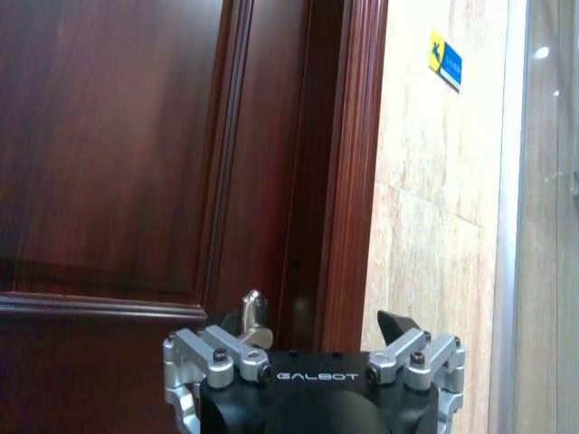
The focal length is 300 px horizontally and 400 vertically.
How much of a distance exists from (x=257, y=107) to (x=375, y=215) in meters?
0.233

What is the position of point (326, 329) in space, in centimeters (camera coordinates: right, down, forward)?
(4.3, 11.6, 41.1)

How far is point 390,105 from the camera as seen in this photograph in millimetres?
509

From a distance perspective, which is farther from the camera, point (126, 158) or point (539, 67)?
point (539, 67)

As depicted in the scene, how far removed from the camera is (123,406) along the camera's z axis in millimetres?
359

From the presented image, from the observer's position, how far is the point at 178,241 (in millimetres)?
402

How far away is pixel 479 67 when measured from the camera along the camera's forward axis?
0.692 m

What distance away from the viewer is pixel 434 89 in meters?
0.586

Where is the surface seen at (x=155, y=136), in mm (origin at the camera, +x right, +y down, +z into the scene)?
(-186, -82, 388)

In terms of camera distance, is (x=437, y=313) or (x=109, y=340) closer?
(x=109, y=340)

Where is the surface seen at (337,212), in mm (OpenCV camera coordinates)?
(62, -8, 428)

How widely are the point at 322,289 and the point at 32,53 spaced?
40.2 centimetres

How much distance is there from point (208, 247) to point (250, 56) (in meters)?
0.235

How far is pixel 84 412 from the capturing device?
337 mm

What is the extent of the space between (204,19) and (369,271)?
1.245ft

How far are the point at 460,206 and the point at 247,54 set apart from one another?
0.495 meters

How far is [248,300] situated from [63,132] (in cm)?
28.2

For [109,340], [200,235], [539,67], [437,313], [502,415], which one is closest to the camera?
[109,340]

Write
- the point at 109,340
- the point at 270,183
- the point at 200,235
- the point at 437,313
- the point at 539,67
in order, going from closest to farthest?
the point at 109,340
the point at 200,235
the point at 270,183
the point at 437,313
the point at 539,67

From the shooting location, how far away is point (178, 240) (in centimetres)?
40.2

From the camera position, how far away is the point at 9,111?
1.012 ft

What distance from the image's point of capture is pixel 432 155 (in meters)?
0.577

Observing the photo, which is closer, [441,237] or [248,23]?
[248,23]
